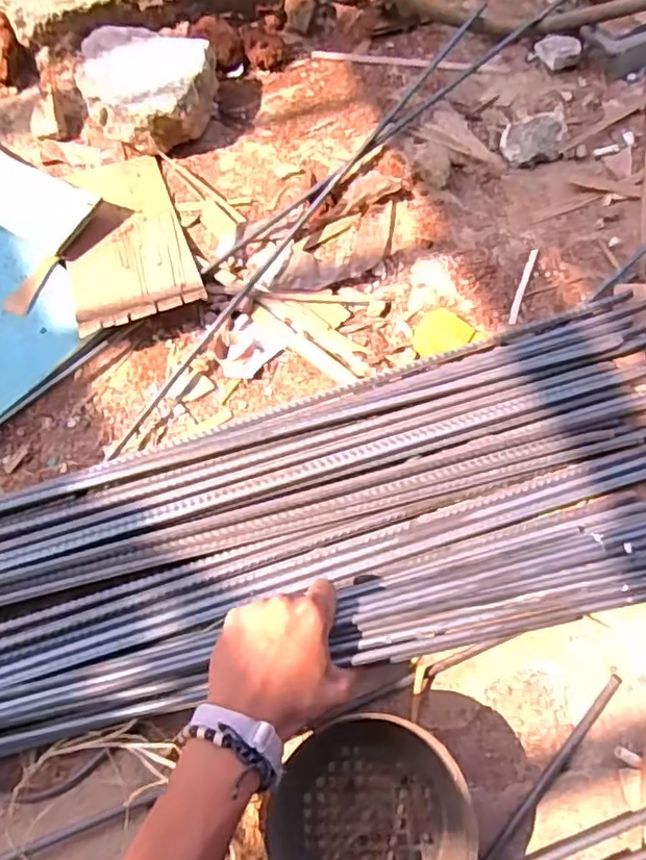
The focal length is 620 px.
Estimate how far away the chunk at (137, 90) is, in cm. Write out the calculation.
Opposite edges: (76, 84), (217, 84)
True span ≈ 16.6 cm
Span in the image = 217 - 76 = 141 px
Distance = focal length · true span / span in the image = 620 · 16.6 / 141 = 73.0 cm
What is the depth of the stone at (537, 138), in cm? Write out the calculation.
Opposite edges: (499, 147), (566, 132)
True span ≈ 7.8 cm
Span in the image = √((566 - 499)² + (147 - 132)²) = 69 px
Distance = focal length · true span / span in the image = 620 · 7.8 / 69 = 70.1 cm
